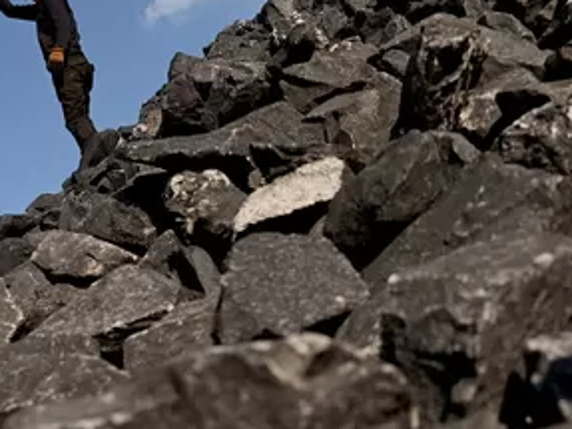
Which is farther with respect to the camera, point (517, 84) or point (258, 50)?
point (258, 50)

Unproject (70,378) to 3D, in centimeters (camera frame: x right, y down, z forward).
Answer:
(-127, 98, 575)

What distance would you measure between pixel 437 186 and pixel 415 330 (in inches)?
97.0

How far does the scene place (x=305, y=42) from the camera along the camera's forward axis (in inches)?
390

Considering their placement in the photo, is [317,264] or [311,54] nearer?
[317,264]

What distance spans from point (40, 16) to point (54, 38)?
1.33ft

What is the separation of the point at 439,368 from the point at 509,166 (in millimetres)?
2035

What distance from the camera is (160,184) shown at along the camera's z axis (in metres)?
9.44

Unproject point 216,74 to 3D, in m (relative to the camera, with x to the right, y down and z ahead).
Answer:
(-0.72, -1.48, 10.14)

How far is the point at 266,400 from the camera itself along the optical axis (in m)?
3.37

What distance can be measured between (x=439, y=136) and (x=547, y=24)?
3.46 metres

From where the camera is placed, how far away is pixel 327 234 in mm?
6603

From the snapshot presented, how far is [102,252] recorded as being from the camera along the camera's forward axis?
9656 millimetres

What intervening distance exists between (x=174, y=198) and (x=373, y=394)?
5.23 meters

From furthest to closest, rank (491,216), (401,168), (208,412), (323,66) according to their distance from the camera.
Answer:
(323,66) → (401,168) → (491,216) → (208,412)

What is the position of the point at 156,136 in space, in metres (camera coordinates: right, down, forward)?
(-1.45, -0.88, 10.92)

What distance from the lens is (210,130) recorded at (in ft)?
31.9

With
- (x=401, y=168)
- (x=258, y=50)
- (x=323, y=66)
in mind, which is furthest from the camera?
(x=258, y=50)

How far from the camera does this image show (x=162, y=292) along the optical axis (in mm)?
7228

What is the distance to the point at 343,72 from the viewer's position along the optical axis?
9.26m

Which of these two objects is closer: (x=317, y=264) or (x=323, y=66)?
(x=317, y=264)

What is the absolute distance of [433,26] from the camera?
817cm

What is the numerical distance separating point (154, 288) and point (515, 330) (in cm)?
394
